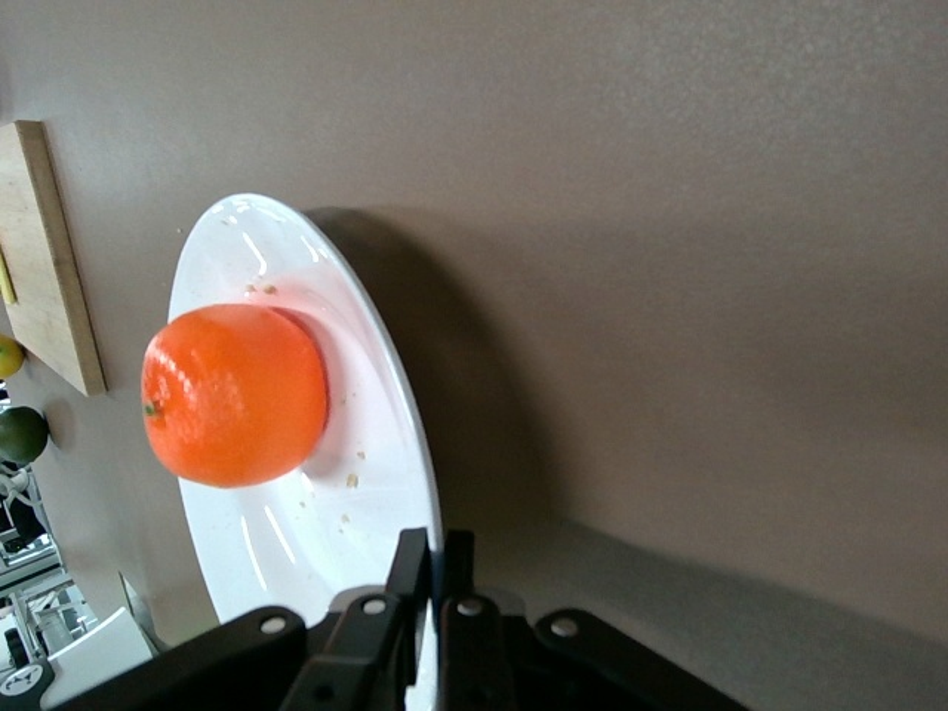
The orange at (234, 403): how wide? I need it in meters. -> Around 0.064 meters across.
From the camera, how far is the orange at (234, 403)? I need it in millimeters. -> Somewhere near 192 millimeters.
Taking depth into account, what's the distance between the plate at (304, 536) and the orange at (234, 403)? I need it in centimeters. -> It comes to 9.9 centimeters.
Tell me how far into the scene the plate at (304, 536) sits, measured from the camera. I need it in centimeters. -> I'd say 26.4 centimeters.
